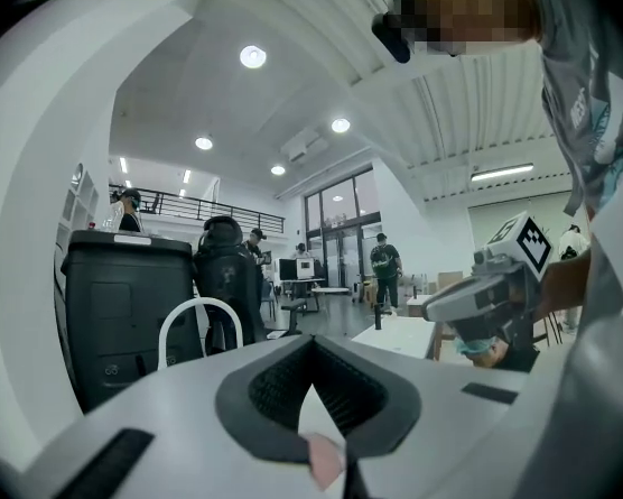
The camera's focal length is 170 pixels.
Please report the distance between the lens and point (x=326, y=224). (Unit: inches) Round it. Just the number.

254

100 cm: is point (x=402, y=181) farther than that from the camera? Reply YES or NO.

YES.

